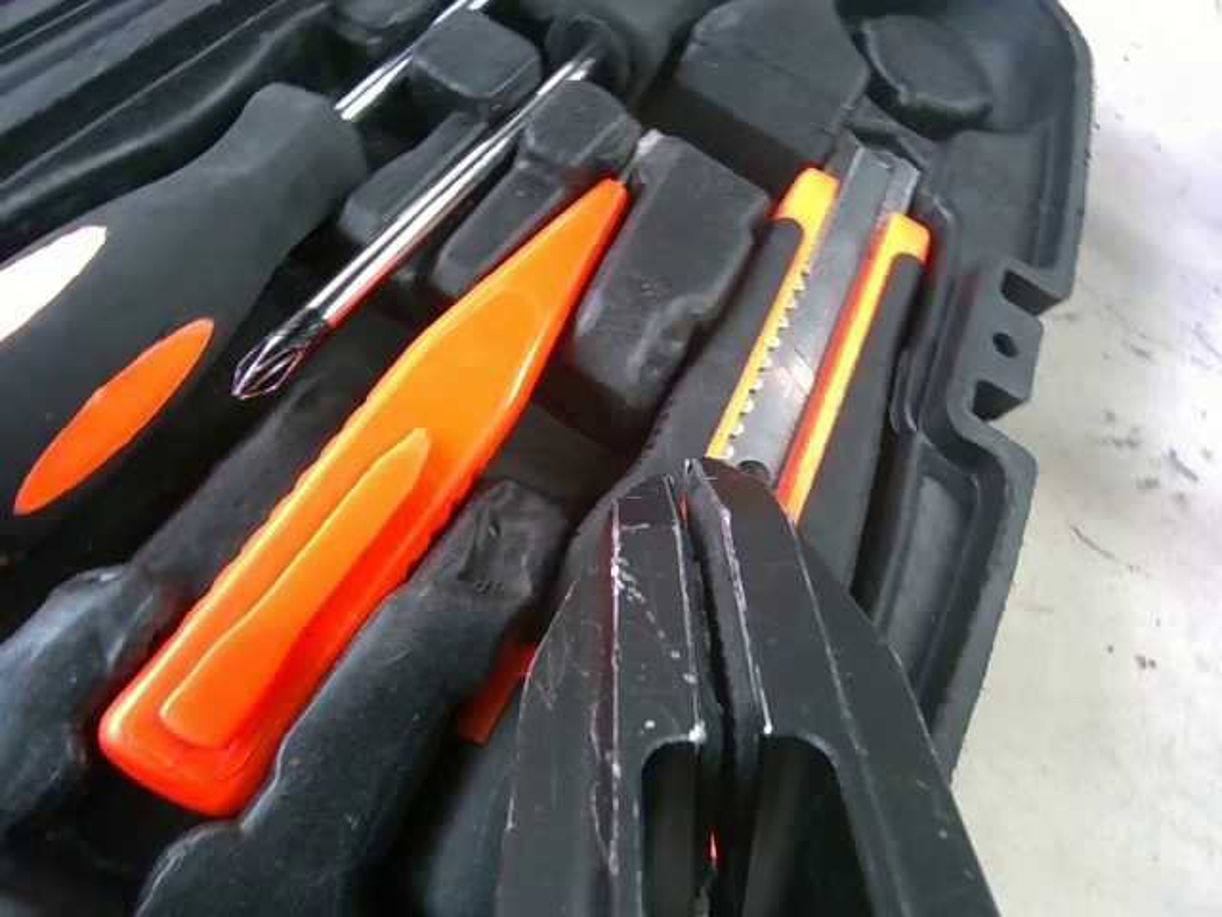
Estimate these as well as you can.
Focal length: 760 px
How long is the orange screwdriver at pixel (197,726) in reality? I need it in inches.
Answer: Physically, the orange screwdriver at pixel (197,726) is about 4 in in length.
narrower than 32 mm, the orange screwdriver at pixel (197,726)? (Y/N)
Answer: Y
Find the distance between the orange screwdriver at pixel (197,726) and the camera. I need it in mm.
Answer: Measured from the camera, the orange screwdriver at pixel (197,726) is 80 mm away.
